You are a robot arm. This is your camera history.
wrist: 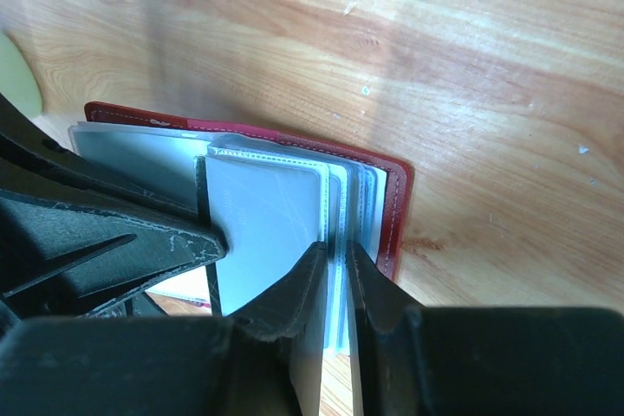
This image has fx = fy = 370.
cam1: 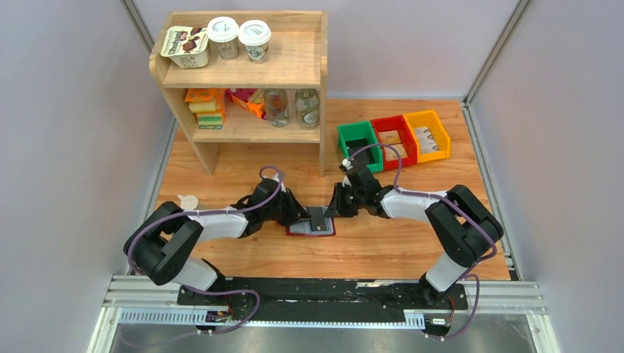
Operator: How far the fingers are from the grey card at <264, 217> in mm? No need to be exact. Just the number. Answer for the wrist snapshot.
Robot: 29
